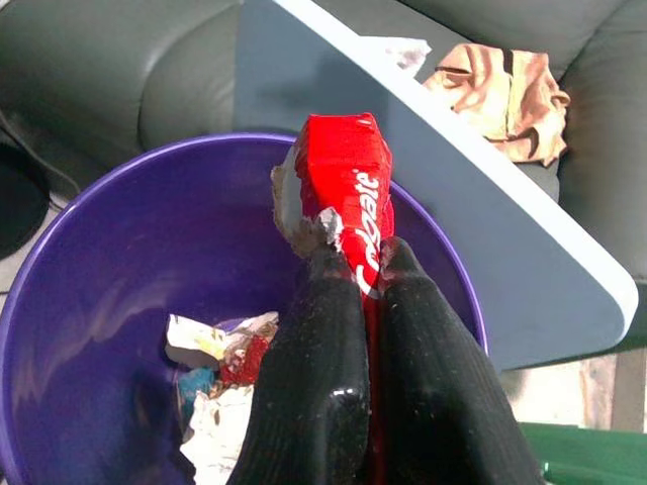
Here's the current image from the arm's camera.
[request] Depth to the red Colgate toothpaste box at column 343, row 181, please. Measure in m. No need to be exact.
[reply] 0.10 m
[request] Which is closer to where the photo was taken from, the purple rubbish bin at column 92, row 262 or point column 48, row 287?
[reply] point column 48, row 287
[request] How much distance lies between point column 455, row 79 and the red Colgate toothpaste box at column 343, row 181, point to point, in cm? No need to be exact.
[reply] 61 cm
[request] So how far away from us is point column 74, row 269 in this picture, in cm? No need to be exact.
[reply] 26 cm
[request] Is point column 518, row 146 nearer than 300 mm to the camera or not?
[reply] no
